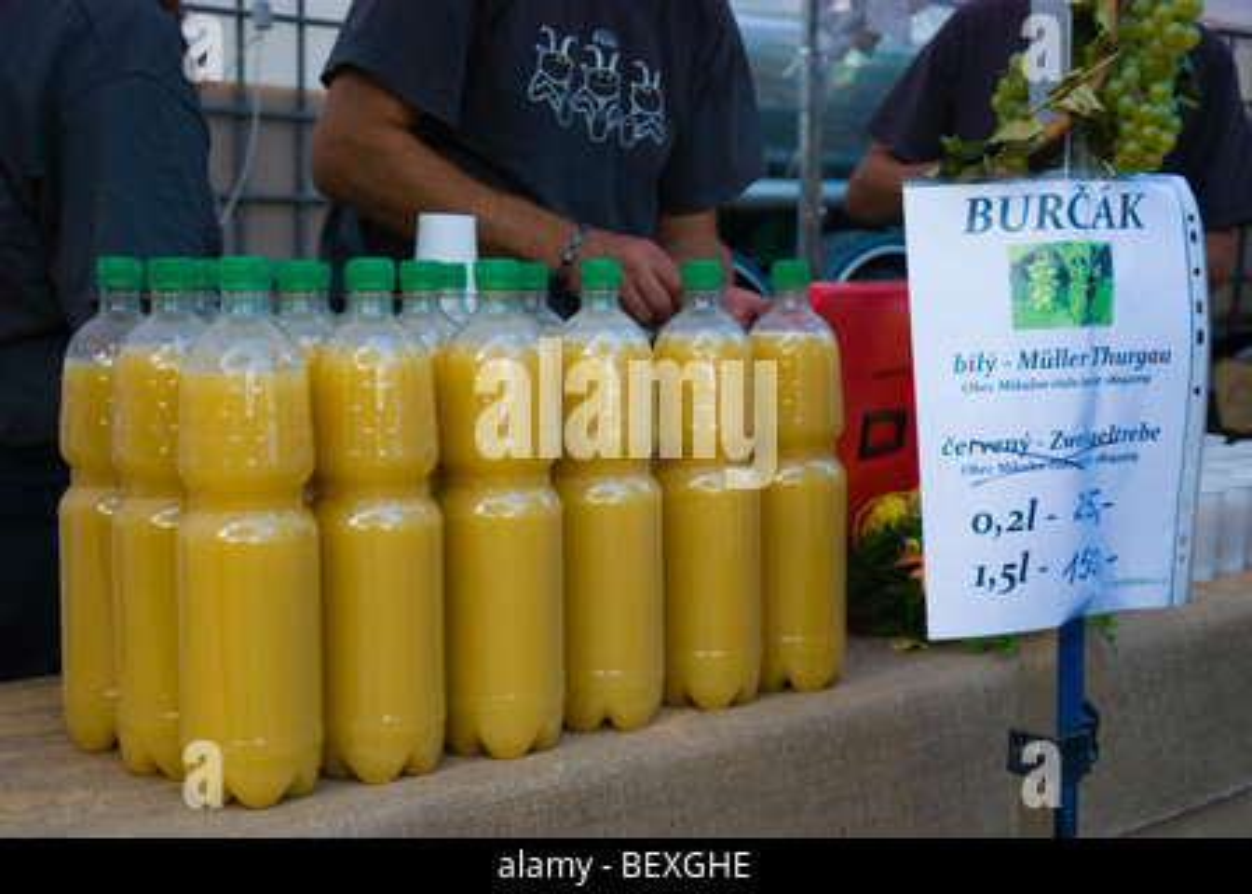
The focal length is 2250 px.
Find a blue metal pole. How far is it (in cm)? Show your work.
Location: (1068, 713)
Edge pixels: (1066, 836), (1074, 618)
Size in the image = √((1074 - 1066)² + (836 - 618)²) = 218 px
True size ≈ 15.2 cm
Depth = focal length × true size / size in the image = 2250 × 15.2 / 218 = 156.9 cm
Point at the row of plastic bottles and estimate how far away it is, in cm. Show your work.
Location: (392, 576)
Edge pixels: (62, 532), (839, 504)
Size in the image = √((839 - 62)² + (532 - 504)²) = 778 px
True size ≈ 49.6 cm
Depth = focal length × true size / size in the image = 2250 × 49.6 / 778 = 143.4 cm
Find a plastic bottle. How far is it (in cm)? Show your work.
Location: (247, 548)
Edge pixels: (236, 258), (258, 805)
Size in the image = √((258 - 236)² + (805 - 258)²) = 547 px
True size ≈ 33.0 cm
Depth = focal length × true size / size in the image = 2250 × 33.0 / 547 = 135.7 cm
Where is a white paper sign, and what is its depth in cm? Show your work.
Location: (1057, 395)
Edge pixels: (1046, 624), (1063, 182)
Size in the image = √((1063 - 1046)² + (624 - 182)²) = 442 px
True size ≈ 29.6 cm
Depth = focal length × true size / size in the image = 2250 × 29.6 / 442 = 150.7 cm
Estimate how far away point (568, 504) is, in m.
1.505
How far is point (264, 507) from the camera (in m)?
1.354
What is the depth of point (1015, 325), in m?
1.496
